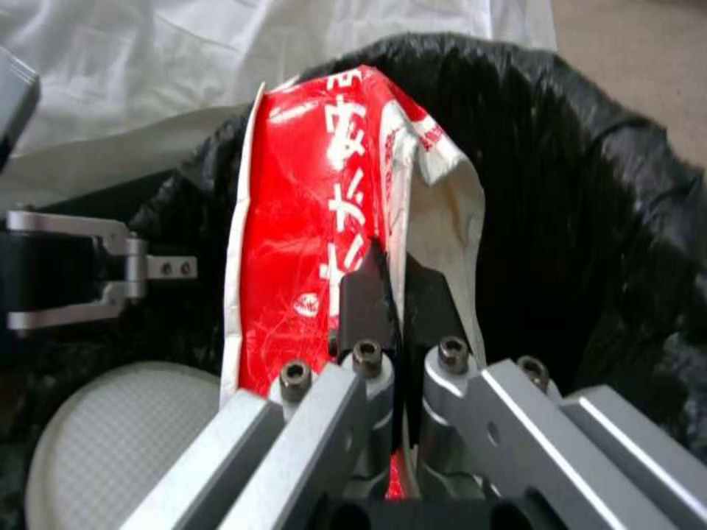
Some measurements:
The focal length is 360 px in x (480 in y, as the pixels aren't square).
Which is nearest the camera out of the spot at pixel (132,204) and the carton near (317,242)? The nearer one is the carton near (317,242).
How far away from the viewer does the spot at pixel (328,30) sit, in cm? It's 36.5 cm away.
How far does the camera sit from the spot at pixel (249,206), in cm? Somewhere near 16.2 cm.
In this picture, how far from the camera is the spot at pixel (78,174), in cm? Maybe 34.4 cm.
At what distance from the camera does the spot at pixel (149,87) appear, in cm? Estimated at 33.2 cm.
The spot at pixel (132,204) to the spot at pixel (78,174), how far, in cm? My estimate is 4.9 cm.
